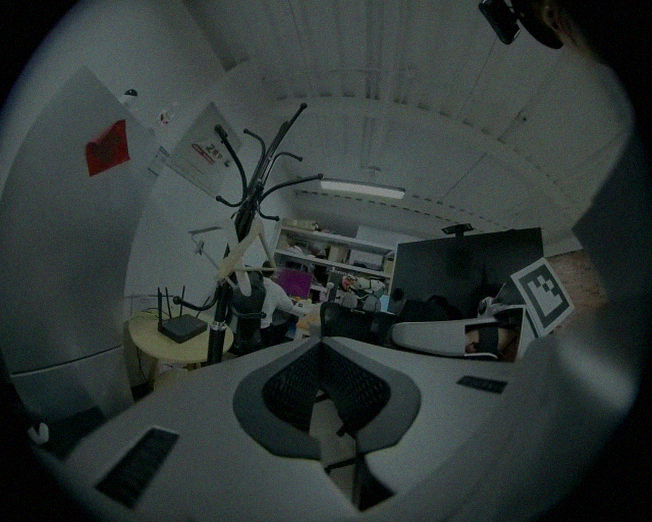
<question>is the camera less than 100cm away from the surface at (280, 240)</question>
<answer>no</answer>
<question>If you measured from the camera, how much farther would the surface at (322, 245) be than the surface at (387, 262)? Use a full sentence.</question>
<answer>The front-to-back separation from the surface at (387, 262) back to the surface at (322, 245) is 91cm.</answer>
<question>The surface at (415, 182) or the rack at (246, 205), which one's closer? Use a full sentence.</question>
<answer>Between the rack at (246, 205) and the surface at (415, 182), the one closer to the camera is the rack at (246, 205).</answer>
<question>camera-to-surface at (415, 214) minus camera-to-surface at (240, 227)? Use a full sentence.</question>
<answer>The depth of the surface at (415, 214) minus the depth of the surface at (240, 227) comes out to 254cm.</answer>
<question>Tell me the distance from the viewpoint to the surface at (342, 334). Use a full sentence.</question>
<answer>The camera is separated from the surface at (342, 334) by 110cm.</answer>
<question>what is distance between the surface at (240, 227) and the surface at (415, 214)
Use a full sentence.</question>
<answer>In the real scene, the surface at (240, 227) and the surface at (415, 214) are separated by 350cm, point to point.</answer>
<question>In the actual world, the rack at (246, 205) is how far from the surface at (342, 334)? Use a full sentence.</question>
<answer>A straight line from the rack at (246, 205) to the surface at (342, 334) would be 108cm long.</answer>
